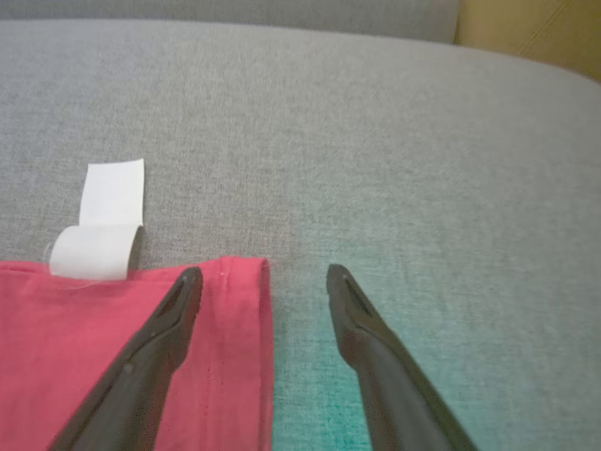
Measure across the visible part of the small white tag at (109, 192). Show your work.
Real size ~ 2.6 cm
Opposite edges: (82, 192), (143, 192)
Apparent size = 143 - 82 = 61 px
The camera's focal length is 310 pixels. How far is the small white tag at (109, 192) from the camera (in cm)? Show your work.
Depth = focal length * real size / apparent size = 310 * 2.6 / 61 = 13.2 cm
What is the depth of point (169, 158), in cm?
14.1
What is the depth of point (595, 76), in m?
0.278
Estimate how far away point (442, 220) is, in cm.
14.0
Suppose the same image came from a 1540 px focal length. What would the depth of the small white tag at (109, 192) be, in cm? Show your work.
Depth = focal length * real size / apparent size = 1540 * 2.6 / 61 = 65.6 cm
